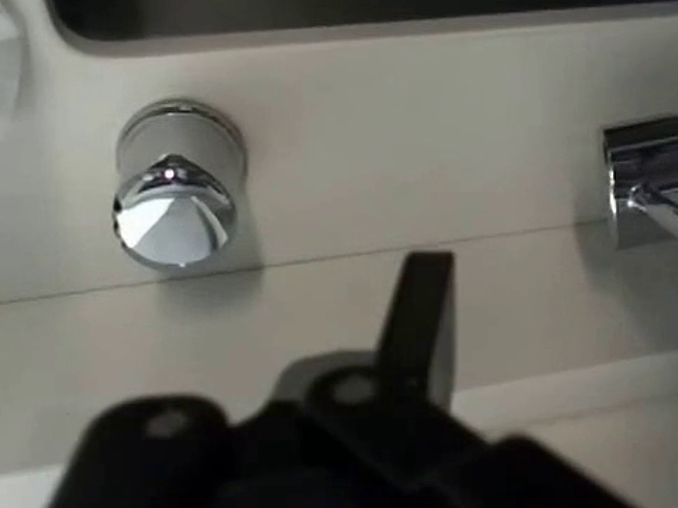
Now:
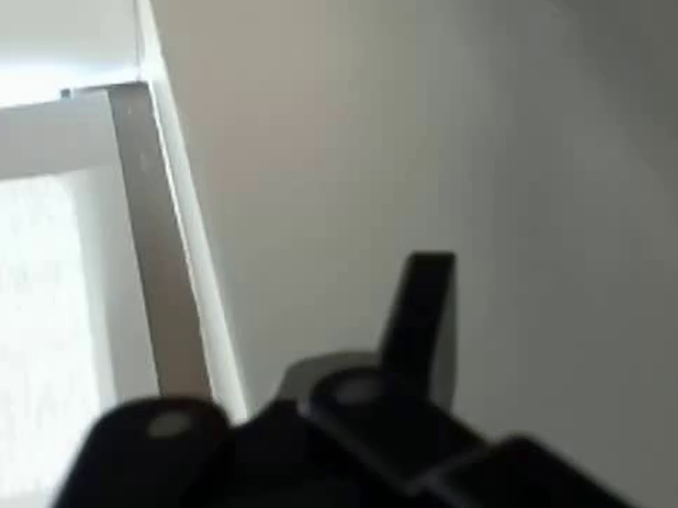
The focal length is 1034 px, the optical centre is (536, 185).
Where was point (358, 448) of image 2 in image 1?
on the gripper
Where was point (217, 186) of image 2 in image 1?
out of view
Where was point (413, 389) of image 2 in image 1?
on the gripper
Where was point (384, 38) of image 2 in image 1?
out of view
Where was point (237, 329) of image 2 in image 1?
out of view
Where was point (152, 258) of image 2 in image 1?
out of view
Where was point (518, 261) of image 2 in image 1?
out of view
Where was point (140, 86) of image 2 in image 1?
out of view
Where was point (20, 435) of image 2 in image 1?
out of view
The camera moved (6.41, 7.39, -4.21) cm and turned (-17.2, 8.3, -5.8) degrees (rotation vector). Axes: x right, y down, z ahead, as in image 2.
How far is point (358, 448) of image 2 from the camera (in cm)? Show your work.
Same point in image 1: it moves with the camera, so can't triangulate
Estimated depth ≈ 10.5 cm
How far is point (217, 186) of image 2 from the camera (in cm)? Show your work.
Same point in image 1: out of view, so can't triangulate
Estimated depth ≈ 34.1 cm
